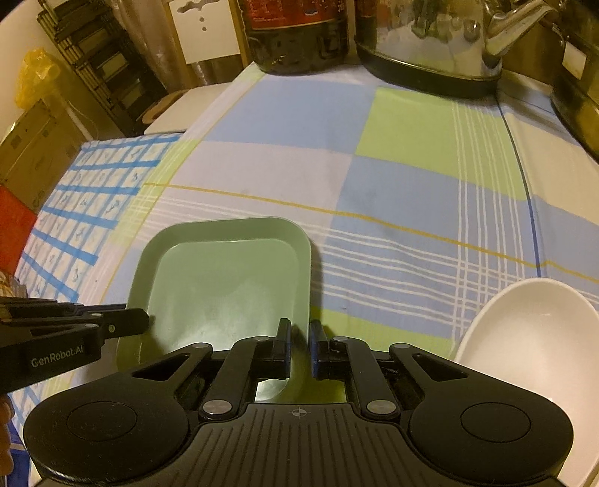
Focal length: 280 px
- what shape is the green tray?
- Square with rounded corners
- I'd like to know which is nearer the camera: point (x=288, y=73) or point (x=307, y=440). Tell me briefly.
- The nearer one is point (x=307, y=440).
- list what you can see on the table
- A green tray, a white bowl, a shiny metal kettle, a dark jar with a red label and part of another shiny metal container.
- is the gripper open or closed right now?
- The gripper is nearly closed, with just a small gap between the fingers.
